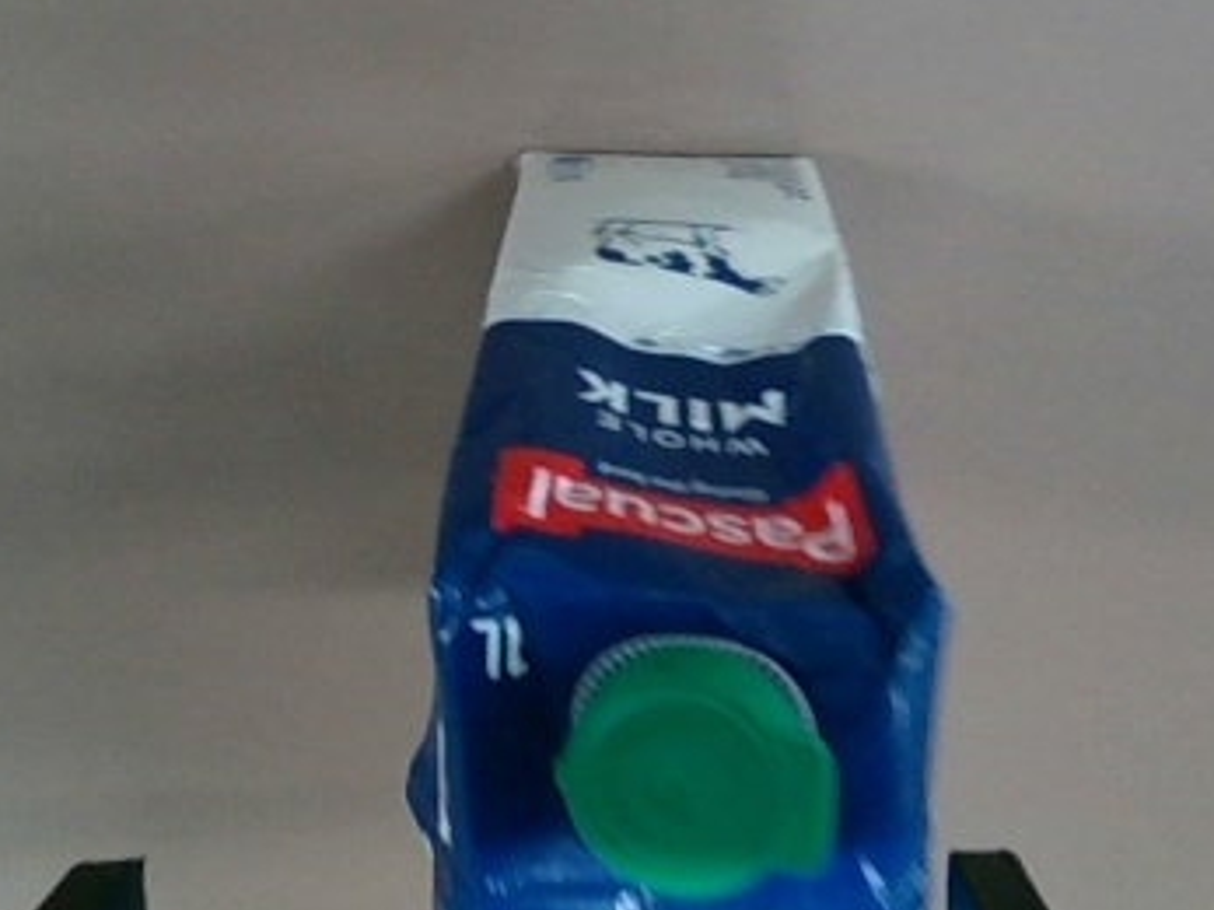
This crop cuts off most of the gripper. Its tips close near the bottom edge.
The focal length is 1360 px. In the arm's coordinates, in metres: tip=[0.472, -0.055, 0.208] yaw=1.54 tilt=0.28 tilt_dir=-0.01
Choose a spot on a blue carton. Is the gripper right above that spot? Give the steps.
Blue carton: pixel (683, 677)
Going straight down, the gripper lands at: (553, 798)
Error right in the image: about 0.016 m
Error up in the image: about 0.017 m
Image right, in the arm's axes = (cos(yaw), sin(yaw)) = (cos(1.54), sin(1.54)) = (0.031, 1.000)
Image up, in the arm's axes = (-sin(yaw), cos(yaw)) = (-1.000, 0.031)
Move = error right * image right + error up * image up = 0.016 * (0.031, 1.000) + 0.017 * (-1.000, 0.031) = (-0.017, 0.017) m
Goal = tip + move = (0.472, -0.055) + (-0.017, 0.017) = (0.455, -0.038) m
Distance to move = sqrt((-0.017)^2 + 0.017^2) = 0.024 m
Lined up (within 0.02 m)? 0.024 >= 0.02, so no
